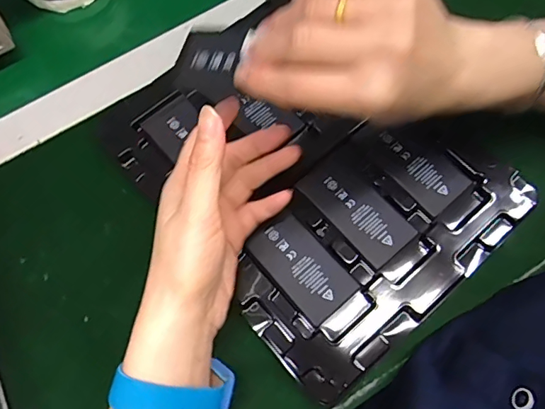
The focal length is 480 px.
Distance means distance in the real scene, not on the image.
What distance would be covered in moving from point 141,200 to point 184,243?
0.467ft

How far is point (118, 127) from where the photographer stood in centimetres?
38.5

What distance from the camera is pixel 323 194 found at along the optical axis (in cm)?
35.8

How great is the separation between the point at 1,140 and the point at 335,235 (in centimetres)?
28.2

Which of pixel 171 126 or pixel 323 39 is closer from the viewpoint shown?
pixel 323 39

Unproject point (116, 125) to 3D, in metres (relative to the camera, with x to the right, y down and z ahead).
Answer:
(-0.126, -0.064, 0.386)

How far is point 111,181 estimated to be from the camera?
1.237ft

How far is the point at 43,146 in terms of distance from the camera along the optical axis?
39.2cm

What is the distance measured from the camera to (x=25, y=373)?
1.047ft

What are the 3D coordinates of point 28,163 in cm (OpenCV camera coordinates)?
(-19.8, -3.3, 38.8)

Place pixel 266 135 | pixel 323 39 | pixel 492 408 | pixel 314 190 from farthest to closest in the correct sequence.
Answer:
pixel 314 190 > pixel 266 135 > pixel 492 408 > pixel 323 39

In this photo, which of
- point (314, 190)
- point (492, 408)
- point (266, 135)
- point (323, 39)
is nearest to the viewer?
point (323, 39)

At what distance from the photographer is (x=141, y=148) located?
0.37 m

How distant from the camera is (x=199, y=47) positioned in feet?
0.96

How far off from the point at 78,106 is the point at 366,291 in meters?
0.28

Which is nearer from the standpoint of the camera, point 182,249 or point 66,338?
point 182,249

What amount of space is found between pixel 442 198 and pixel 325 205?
8.6 cm

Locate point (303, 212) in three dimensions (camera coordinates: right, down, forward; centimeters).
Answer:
(2.3, 0.6, 35.2)

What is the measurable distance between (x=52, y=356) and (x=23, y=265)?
7.4cm

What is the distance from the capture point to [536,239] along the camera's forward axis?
14.48 inches

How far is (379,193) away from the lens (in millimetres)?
356

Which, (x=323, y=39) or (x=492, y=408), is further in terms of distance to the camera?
(x=492, y=408)

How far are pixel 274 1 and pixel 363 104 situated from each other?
0.24 metres
